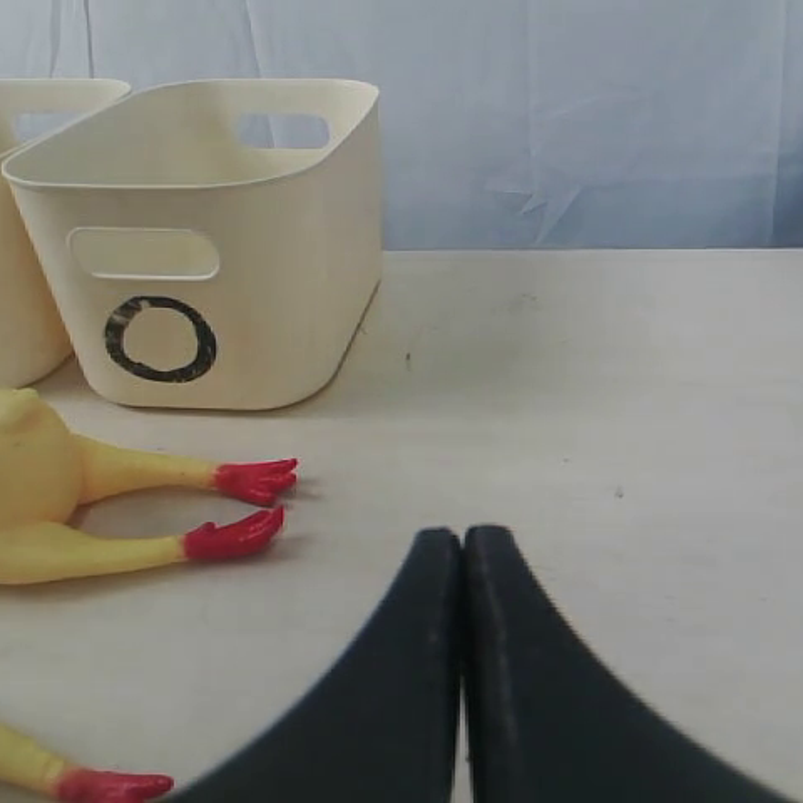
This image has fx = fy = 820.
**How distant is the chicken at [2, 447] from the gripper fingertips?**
About 31.2 centimeters.

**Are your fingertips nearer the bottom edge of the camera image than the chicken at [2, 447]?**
Yes.

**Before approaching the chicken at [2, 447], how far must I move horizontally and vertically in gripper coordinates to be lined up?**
Left 19.6 centimeters, then down 8.7 centimeters.

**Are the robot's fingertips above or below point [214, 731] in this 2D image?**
Above.

